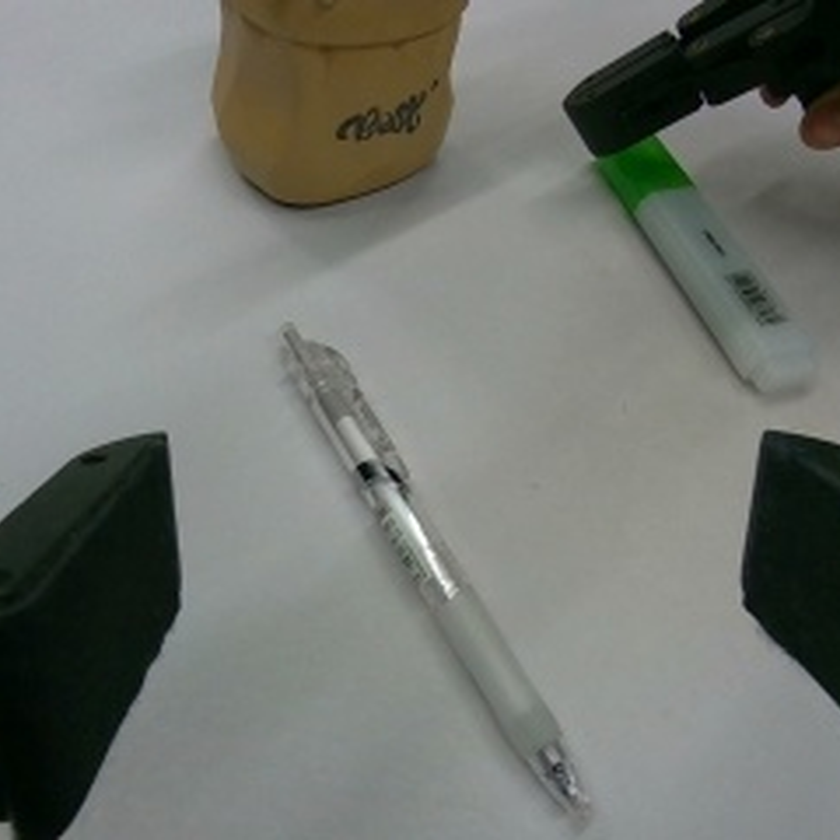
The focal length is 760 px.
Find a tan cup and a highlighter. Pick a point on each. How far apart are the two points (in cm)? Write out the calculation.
Tan cup: pixel (334, 92), depth: about 22.8 cm
Highlighter: pixel (761, 337), depth: about 23.2 cm
Gap across the image: about 15.0 cm
Depth gap = 23.2 - 22.8 = 0.4 cm
Straight-line distance = sqrt(gap across the image^2 + depth gap^2) = sqrt(15.0^2 + 0.4^2) = 15.0 cm
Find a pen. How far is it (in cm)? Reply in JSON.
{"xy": [323, 372], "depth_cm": 21.9}
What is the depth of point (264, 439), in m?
0.210
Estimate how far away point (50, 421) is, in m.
0.206
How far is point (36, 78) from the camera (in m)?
0.292
